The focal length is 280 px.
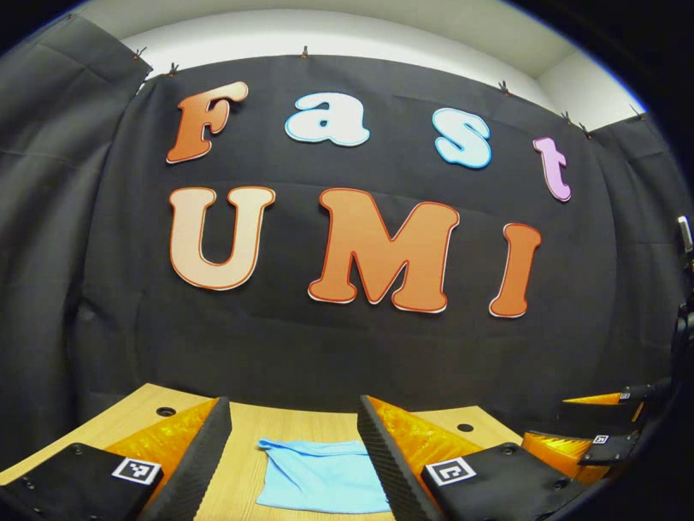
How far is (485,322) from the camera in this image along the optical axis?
0.75 m

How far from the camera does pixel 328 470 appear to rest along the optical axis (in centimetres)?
40.7

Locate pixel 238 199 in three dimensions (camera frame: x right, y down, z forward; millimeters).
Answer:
(-282, -191, 675)

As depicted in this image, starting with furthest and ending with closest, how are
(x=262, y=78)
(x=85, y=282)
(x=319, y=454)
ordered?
(x=262, y=78) → (x=85, y=282) → (x=319, y=454)

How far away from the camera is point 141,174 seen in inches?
25.00

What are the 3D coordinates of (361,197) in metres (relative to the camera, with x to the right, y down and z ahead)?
(0.043, -0.187, 0.700)

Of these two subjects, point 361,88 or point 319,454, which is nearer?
point 319,454

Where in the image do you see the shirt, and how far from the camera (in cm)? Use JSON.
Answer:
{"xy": [322, 475], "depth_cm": 39.1}

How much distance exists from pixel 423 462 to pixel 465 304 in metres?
0.74

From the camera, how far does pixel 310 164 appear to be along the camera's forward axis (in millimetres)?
699

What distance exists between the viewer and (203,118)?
0.67 metres

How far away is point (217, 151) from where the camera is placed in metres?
0.67

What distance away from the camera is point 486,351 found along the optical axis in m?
0.77

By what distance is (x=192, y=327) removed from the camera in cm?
66.3

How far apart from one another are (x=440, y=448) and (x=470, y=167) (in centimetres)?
85.4

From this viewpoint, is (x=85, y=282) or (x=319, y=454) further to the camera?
(x=85, y=282)

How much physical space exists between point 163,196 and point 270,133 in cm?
37.9

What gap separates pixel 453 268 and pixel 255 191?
0.59 metres
